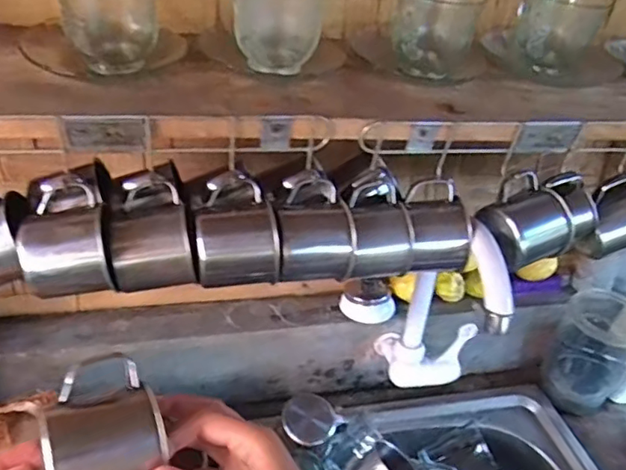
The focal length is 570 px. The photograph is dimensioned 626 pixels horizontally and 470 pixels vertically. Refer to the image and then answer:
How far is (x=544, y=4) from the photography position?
592 millimetres

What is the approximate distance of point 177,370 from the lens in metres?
0.700

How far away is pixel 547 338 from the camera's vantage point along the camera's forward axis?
818mm

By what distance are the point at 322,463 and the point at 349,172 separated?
1.294ft

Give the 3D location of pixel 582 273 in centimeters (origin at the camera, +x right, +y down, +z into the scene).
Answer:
(38.9, 5.6, 83.6)

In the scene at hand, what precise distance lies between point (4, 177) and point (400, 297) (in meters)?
0.505

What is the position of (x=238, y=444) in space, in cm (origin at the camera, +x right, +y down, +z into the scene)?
(-4.3, 12.1, 31.8)

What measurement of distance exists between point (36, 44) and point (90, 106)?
0.123 metres

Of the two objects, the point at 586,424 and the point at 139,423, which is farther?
the point at 586,424

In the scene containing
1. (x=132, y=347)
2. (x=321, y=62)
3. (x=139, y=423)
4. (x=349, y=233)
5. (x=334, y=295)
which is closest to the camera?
(x=139, y=423)

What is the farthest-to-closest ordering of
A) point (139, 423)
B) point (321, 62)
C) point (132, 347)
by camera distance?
1. point (132, 347)
2. point (321, 62)
3. point (139, 423)

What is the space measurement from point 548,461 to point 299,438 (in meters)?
0.332

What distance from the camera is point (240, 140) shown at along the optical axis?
0.466 m

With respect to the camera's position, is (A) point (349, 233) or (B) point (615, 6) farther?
(B) point (615, 6)

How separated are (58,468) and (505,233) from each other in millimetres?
407

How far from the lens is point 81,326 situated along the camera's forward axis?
27.05 inches

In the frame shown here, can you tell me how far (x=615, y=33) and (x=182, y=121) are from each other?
579 mm

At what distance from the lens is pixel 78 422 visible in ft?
0.971

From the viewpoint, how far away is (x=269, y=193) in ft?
1.653

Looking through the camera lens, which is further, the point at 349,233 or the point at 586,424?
the point at 586,424

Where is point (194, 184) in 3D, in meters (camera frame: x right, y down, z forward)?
(-0.103, -0.044, 0.492)

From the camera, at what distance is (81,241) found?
1.347 ft

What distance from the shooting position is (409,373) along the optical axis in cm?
70.7
